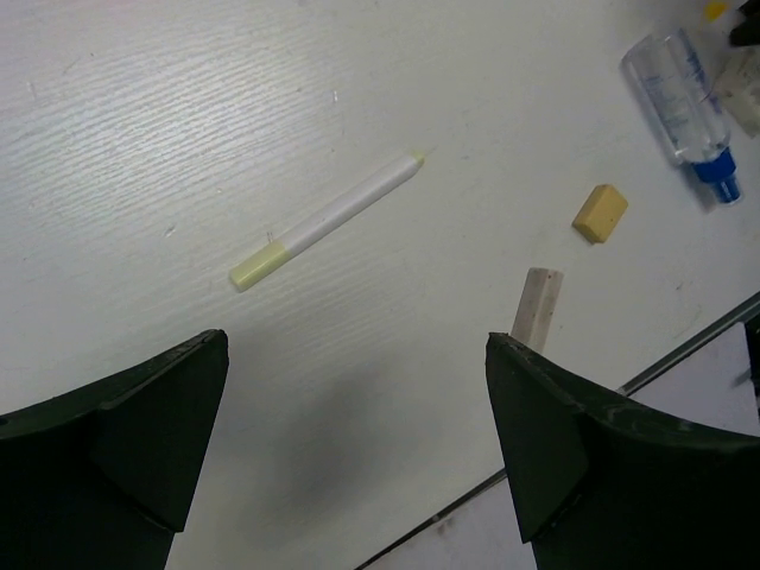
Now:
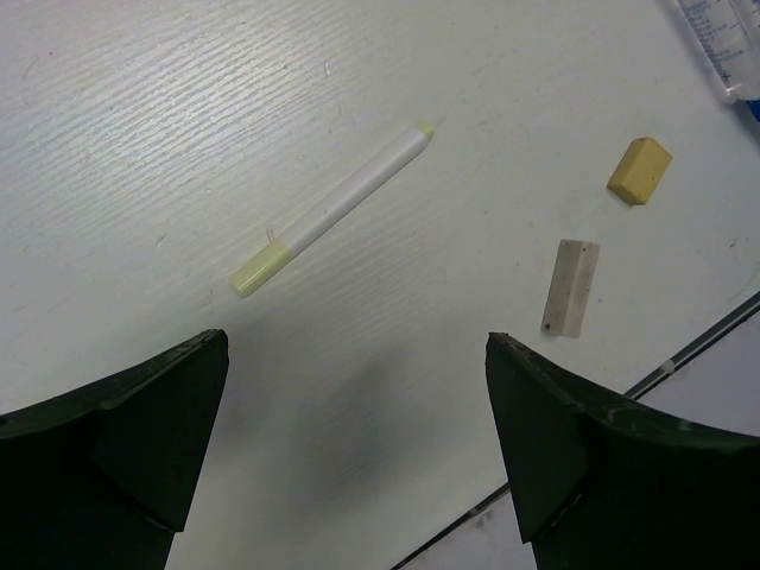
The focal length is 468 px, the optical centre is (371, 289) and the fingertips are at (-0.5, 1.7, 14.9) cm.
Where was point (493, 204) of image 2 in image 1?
[472, 230]
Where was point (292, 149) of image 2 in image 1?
[298, 161]
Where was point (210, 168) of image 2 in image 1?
[222, 170]
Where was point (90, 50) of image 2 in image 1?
[128, 56]
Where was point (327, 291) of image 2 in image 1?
[317, 294]
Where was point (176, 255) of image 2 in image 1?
[182, 246]
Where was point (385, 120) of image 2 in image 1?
[382, 145]
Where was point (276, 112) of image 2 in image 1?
[286, 127]
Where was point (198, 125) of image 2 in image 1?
[216, 131]
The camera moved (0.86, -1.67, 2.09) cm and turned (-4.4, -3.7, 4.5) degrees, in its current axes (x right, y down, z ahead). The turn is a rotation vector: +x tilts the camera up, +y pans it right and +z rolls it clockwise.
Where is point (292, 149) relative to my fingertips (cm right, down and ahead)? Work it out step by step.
Match in image 1: (298, 161)
Lens distortion: small
With the camera's turn undone = (298, 161) rotated by (4.4, 3.7, -4.5) degrees = (316, 128)
Parallax in x = 316 − 292 = 24 px
Pixels from centre = 316 − 371 = -55 px
Depth = (focal length × move right − pixels from centre × move ahead) ÷ parallax = (468 × 0.86 − (-55) × 2.09) ÷ 24 = (402.48 − (-114.95)) ÷ 24 = 517.43 ÷ 24 = 21.6 cm
Right of the camera = (x − centre x) × depth ÷ focal length = (292 − 371) × 21.6 ÷ 468 = -3.6 cm
Down from the camera = (y − centre y) × depth ÷ focal length = (149 − 289) × 21.6 ÷ 468 = -6.5 cm
Offset = (right, down, depth) − fingertips = (-3.6, -6.5, 21.6) − (-0.5, 1.7, 14.9) = (-3.1, -8.2, 6.7) cm
Between the fingers? no
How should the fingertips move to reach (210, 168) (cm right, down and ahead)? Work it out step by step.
Match in image 1: (222, 170)
Lens distortion: small
With the camera's turn undone = (222, 170) rotated by (4.4, 3.7, -4.5) degrees = (242, 145)
Parallax in x = 242 − 210 = 32 px
Pixels from centre = 242 − 371 = -129 px
Depth = (focal length × move right − pixels from centre × move ahead) ÷ parallax = (468 × 0.86 − (-129) × 2.09) ÷ 32 = (402.48 − (-269.61)) ÷ 32 = 672.09 ÷ 32 = 21.0 cm
Right of the camera = (x − centre x) × depth ÷ focal length = (210 − 371) × 21.0 ÷ 468 = -7.2 cm
Down from the camera = (y − centre y) × depth ÷ focal length = (168 − 289) × 21.0 ÷ 468 = -5.4 cm
Offset = (right, down, depth) − fingertips = (-7.2, -5.4, 21.0) − (-0.5, 1.7, 14.9) = (-6.7, -7.1, 6.1) cm
Between the fingers? no
